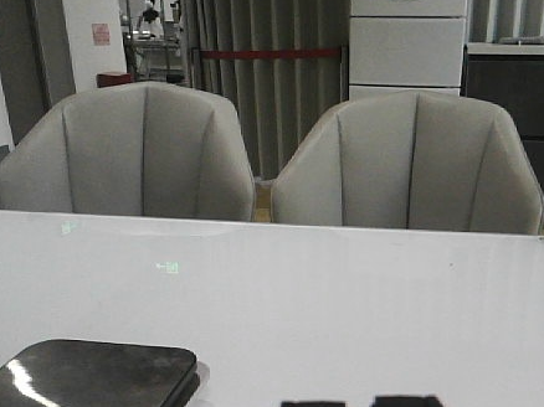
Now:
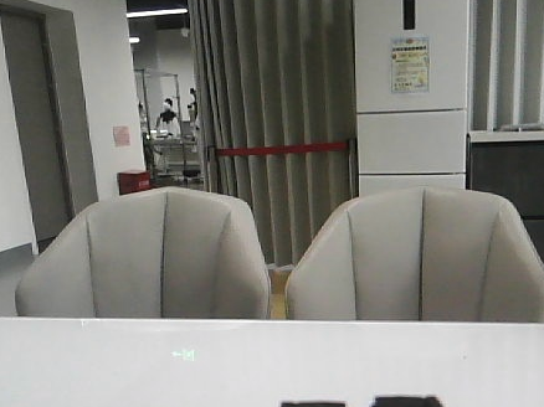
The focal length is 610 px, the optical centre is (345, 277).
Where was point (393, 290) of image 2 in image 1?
[381, 200]
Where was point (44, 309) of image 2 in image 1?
[18, 203]
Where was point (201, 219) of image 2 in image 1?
[184, 115]
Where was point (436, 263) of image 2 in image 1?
[426, 173]
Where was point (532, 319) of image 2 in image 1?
[521, 231]
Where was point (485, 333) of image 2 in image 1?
[472, 241]
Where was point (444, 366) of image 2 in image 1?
[429, 271]
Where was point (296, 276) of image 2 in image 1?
[282, 179]
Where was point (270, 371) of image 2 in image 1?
[252, 270]
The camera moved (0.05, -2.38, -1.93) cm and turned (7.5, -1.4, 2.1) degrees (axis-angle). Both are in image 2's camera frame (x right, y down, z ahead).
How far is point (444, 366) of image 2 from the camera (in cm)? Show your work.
Match in image 1: (429, 271)
Lens distortion: small
Corrected for the turn = (429, 271) rotated by (-7.5, 1.4, -2.1) degrees = (446, 348)
Disparity in y = 348 − 366 = -18 px
Pixels from centre = 348 − 277 = 71 px
Depth = (focal length × move down − pixels from centre × move ahead) / disparity = (610 × (-2.38) − 71 × (-1.93)) / (-18) = (-1451.8 − (-137.03)) / (-18) = -1314.77 / (-18) = 73.0 cm
